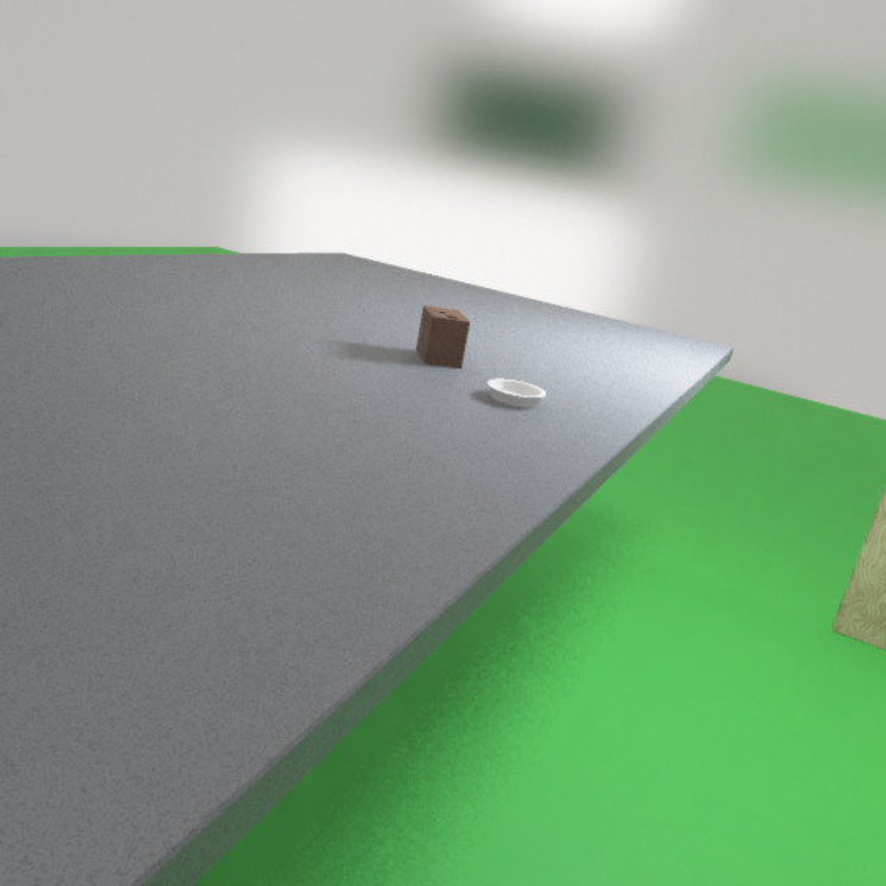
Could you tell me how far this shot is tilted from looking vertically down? Roughly 71 degrees.
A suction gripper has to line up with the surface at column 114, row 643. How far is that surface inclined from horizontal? Roughly 0 degrees.
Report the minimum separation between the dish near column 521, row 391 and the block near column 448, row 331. Roughly 9 centimetres.
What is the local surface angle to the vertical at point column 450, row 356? Roughly 0 degrees.
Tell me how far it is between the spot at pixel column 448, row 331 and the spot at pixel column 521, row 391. Roughly 14 centimetres.
